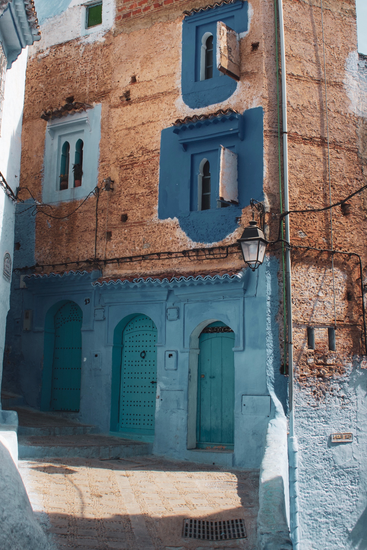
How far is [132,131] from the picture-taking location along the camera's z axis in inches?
537

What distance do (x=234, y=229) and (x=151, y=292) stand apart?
7.12ft

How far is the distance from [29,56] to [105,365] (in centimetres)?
797

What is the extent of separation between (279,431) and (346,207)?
475cm

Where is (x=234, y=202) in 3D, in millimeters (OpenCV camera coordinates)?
(966, -1377, 11911)

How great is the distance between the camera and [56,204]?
14518mm

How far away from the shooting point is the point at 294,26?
41.3 ft

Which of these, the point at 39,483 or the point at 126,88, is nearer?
the point at 39,483

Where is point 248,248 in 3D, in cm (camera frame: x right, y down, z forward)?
(103, -41, 992)

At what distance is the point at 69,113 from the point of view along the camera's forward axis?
14492 mm

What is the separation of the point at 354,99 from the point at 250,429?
698 centimetres

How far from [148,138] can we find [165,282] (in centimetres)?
327

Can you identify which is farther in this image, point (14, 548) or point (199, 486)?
point (199, 486)

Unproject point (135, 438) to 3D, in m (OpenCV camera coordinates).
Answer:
(-0.94, 3.23, 12.66)

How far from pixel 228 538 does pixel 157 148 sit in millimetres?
8862

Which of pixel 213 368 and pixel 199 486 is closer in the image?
pixel 199 486

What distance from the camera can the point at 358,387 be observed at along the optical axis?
1185cm

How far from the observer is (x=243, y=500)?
786cm

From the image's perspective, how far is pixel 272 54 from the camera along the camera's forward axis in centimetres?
1234

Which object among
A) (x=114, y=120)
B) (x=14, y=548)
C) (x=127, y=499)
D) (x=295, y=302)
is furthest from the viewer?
(x=114, y=120)

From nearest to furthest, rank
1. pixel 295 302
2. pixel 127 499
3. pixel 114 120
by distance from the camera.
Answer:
pixel 127 499
pixel 295 302
pixel 114 120

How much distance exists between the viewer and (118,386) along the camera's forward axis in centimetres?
1333

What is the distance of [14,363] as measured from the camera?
47.7 ft
